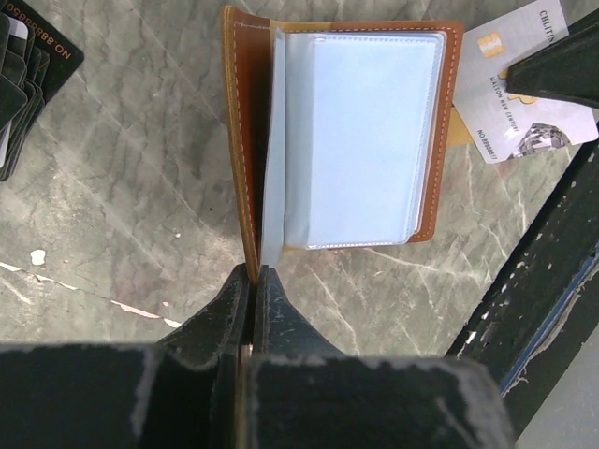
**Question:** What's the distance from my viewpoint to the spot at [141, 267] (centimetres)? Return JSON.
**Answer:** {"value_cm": 18.7}

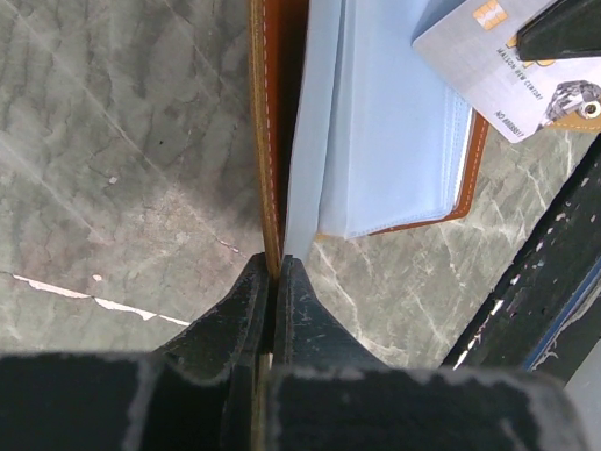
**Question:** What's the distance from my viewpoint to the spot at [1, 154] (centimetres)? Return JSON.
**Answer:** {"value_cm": 14.6}

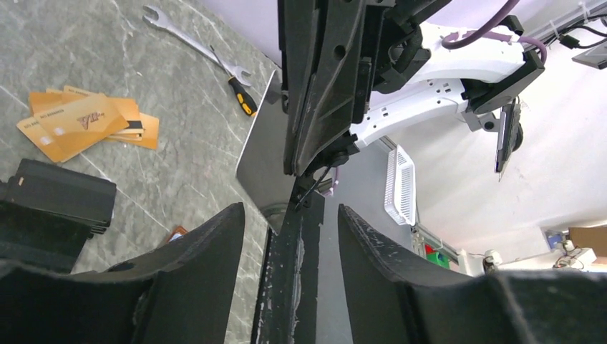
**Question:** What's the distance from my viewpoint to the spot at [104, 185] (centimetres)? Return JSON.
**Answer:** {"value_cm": 37.3}

